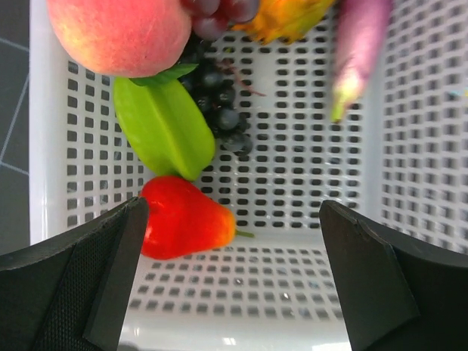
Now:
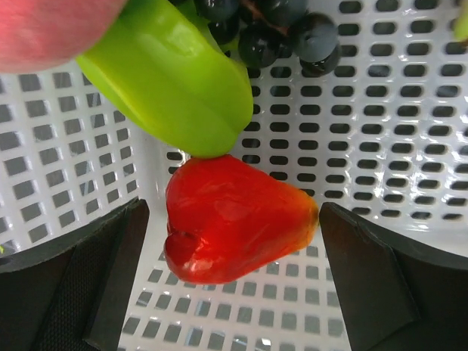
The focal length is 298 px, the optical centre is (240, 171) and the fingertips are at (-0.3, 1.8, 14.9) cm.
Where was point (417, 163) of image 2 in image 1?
[306, 201]
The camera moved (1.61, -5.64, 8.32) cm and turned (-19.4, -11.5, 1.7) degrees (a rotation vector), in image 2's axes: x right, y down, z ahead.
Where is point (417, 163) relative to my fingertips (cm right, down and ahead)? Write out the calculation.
Same point in image 1: (306, 201)
Lens distortion: small
With the camera's turn undone = (306, 201) rotated by (19.4, 11.5, -1.7) degrees = (375, 94)
Parallax in y = 94 - 163 = -69 px
Pixels from centre = 94 - 171 = -77 px
Depth = (focal length · move down - pixels from centre · move ahead) / parallax = (298 · (-5.64) - (-77) · 8.32) / (-69) = (-1680.72 - (-640.64)) / (-69) = -1040.08 / (-69) = 15.1 cm
Right of the camera ≈ 9.1 cm
Down from the camera ≈ -0.5 cm
Offset = (right, down, depth) - fingertips = (9.1, -0.5, 15.1) - (-0.3, 1.8, 14.9) = (9.4, -2.3, 0.2) cm
Between the fingers? no
